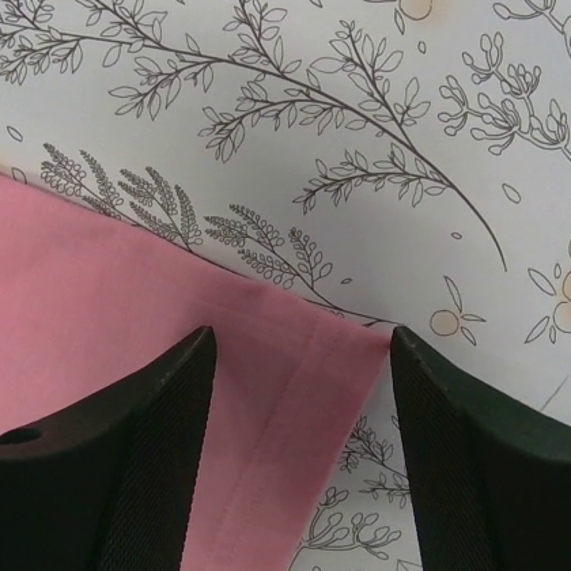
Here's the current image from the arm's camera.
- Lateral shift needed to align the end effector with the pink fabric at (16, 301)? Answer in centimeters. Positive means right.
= -8.2
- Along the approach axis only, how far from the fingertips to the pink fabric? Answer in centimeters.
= 1.0
